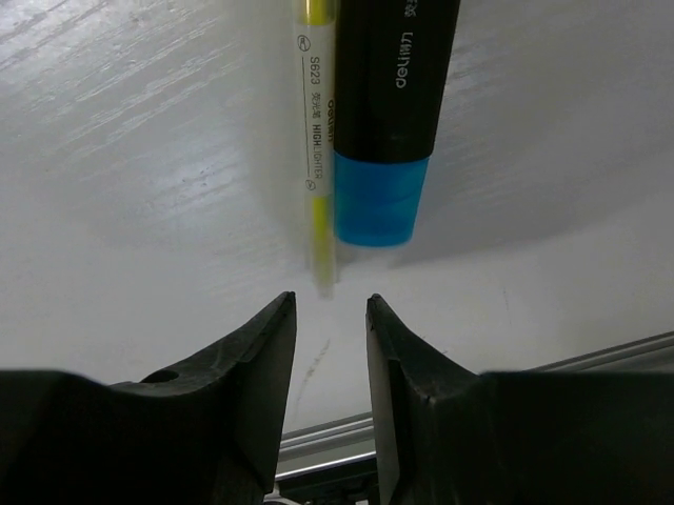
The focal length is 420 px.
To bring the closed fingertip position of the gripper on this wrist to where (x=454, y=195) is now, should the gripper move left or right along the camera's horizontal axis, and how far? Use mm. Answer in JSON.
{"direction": "right", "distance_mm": 42}

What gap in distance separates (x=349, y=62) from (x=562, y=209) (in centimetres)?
9.8

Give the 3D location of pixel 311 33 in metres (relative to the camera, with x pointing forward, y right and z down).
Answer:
(0.095, -0.008, -0.050)

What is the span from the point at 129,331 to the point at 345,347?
0.324 ft

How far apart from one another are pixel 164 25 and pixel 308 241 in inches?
3.10

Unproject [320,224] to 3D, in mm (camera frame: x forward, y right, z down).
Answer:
(137, -8, -8)

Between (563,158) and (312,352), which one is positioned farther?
(312,352)

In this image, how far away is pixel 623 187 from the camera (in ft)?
0.469

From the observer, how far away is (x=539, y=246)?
0.161 meters

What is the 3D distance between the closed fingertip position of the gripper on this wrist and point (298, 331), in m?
0.048

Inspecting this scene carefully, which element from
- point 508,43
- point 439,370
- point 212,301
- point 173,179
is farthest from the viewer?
point 212,301

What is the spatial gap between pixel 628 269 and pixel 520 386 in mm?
180

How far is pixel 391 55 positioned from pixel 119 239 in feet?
0.357

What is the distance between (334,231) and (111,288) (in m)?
0.093

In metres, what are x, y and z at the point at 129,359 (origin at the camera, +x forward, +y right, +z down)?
(0.195, -0.104, 0.052)

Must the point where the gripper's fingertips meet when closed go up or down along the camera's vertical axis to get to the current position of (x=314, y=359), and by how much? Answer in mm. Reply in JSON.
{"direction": "down", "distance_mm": 36}

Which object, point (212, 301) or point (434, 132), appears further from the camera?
point (212, 301)

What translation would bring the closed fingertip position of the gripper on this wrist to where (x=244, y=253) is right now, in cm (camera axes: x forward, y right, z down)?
(0.2, -3.1, -1.8)

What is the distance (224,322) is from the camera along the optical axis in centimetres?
18.0

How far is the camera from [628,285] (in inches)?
7.30

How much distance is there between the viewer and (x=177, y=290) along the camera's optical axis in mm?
163

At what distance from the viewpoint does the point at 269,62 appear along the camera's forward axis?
0.341 feet

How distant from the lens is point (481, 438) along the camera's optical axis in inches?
1.49

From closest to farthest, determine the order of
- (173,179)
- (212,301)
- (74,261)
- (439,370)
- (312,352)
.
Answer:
(439,370) < (173,179) < (74,261) < (212,301) < (312,352)

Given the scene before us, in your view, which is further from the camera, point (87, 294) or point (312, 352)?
point (312, 352)

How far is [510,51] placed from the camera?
0.350 ft

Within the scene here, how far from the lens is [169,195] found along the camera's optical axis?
0.428 ft
